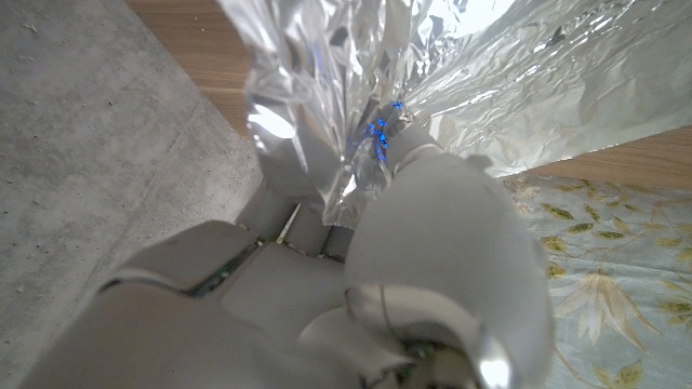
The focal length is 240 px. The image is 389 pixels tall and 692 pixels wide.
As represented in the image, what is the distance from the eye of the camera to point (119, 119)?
439 millimetres

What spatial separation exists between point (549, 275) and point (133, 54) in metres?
0.810

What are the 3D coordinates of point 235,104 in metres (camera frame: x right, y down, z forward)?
(-0.278, -0.220, 0.580)

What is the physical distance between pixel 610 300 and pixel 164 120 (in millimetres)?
844

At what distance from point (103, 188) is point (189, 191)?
0.537ft

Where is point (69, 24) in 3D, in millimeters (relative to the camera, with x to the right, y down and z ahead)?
(-429, -252, 367)

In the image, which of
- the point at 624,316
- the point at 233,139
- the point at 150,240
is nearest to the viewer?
the point at 624,316

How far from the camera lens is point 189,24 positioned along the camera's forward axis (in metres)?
0.422

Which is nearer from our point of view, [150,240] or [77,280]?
[77,280]

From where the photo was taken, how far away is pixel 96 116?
410mm

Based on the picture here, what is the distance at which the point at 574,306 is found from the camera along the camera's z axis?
358mm

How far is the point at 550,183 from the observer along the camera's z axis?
0.468 m

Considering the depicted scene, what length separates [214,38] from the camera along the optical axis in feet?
1.419

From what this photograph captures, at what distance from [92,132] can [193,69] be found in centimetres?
21.5

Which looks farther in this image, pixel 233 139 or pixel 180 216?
pixel 233 139

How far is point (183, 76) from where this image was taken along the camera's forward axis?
532 millimetres

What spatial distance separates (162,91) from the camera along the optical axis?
0.499 meters

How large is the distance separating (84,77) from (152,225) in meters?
0.268

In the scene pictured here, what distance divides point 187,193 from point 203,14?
1.185 feet

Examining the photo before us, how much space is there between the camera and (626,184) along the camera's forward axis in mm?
444

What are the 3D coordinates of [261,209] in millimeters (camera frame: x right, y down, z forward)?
(-36, 2, 96)

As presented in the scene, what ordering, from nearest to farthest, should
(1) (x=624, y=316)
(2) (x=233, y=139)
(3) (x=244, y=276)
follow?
(3) (x=244, y=276) < (1) (x=624, y=316) < (2) (x=233, y=139)

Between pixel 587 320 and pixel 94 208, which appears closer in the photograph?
pixel 587 320
